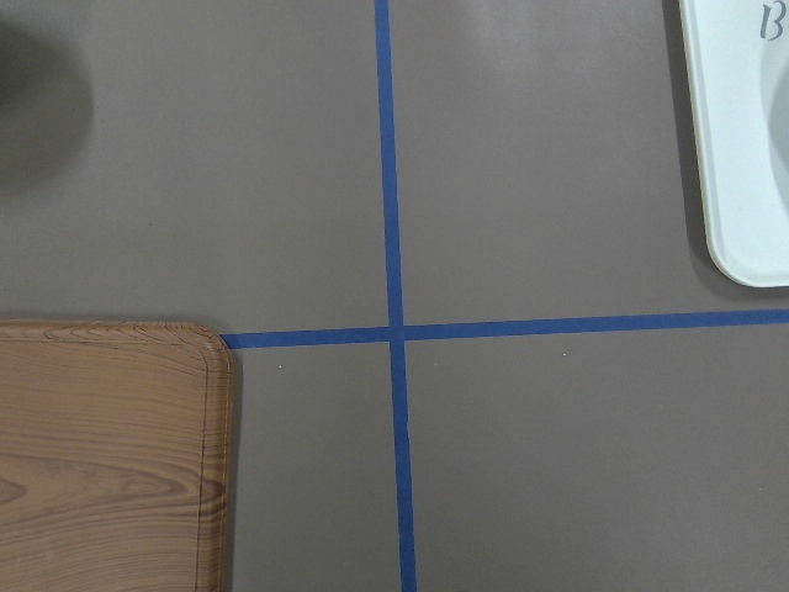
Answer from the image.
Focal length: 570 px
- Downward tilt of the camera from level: 83 deg
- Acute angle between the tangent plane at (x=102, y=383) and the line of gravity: 89 deg
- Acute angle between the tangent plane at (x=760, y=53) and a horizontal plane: 2 deg
